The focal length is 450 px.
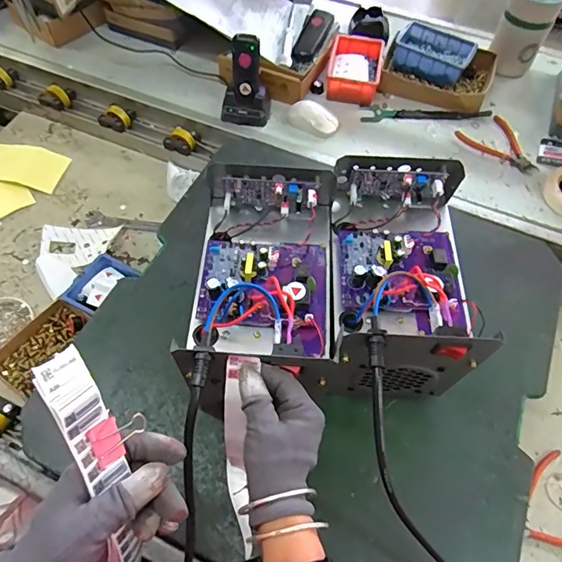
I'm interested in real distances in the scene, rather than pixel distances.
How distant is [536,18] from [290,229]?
2.269 feet

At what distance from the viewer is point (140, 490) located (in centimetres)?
31.3

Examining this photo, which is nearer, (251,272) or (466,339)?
(466,339)

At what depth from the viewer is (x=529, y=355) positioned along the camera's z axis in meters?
0.60

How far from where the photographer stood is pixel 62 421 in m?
0.28

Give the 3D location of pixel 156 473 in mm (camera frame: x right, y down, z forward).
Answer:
(-88, 137, 320)

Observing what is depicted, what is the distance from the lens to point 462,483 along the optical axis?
0.55 meters

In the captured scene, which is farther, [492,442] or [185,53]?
[185,53]

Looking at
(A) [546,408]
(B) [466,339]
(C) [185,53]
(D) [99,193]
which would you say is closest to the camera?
(B) [466,339]

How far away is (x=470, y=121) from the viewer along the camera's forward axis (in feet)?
2.81

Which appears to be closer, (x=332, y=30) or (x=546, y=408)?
(x=546, y=408)

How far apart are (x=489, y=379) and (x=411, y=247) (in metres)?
0.23

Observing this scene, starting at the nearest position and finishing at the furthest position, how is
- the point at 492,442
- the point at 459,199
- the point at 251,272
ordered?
the point at 251,272, the point at 492,442, the point at 459,199

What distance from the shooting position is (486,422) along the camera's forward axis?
1.869ft

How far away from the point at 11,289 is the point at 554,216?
904mm

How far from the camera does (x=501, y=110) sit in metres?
0.89

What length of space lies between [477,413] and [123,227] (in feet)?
2.09

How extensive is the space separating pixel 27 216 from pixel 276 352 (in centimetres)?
64.7

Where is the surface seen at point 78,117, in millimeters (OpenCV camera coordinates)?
(-410, -331, 912)

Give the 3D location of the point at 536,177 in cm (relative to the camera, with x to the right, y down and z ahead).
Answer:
(44.3, -17.9, 78.0)

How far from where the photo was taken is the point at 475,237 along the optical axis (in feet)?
2.32

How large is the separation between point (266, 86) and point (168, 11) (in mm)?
246

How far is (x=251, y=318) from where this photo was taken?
0.47 m
